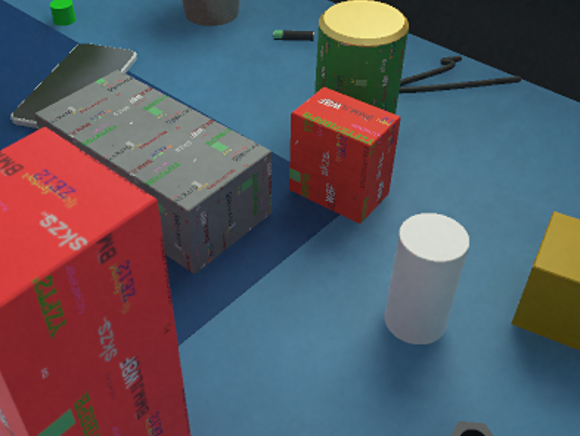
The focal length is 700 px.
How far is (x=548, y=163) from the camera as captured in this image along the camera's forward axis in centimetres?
62.3

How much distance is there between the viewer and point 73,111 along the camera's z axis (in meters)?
0.554

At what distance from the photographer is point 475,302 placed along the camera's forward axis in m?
0.506

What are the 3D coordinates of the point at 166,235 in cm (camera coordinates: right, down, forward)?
(-9.2, 1.3, 51.3)

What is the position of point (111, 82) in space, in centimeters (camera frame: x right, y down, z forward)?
(-15.2, -11.5, 58.6)

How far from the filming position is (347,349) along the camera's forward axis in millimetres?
473

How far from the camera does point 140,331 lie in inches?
10.71

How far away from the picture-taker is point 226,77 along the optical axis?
71.5 centimetres

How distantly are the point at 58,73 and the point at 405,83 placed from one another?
0.351 meters

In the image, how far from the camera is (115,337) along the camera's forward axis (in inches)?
10.26

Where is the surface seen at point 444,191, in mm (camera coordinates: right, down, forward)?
(129, -22, 593)

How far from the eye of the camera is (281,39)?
30.17 inches

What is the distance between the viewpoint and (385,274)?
0.524m
